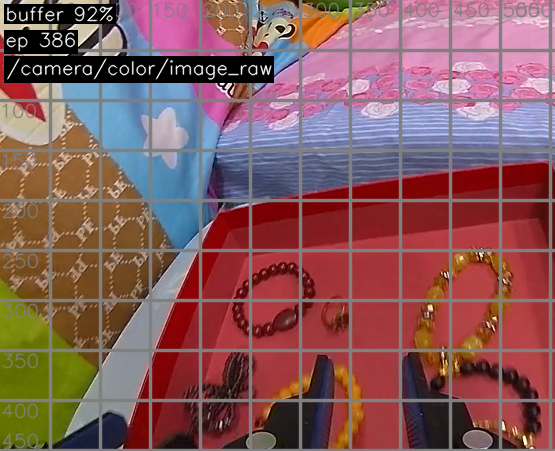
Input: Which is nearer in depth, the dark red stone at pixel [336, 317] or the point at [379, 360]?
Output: point at [379, 360]
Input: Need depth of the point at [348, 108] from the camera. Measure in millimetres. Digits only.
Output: 369
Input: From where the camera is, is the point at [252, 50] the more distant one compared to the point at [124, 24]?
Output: Yes.
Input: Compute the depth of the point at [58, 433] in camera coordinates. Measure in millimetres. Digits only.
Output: 267
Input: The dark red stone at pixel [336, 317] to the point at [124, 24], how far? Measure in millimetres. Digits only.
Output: 355
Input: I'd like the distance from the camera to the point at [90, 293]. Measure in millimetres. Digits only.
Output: 305
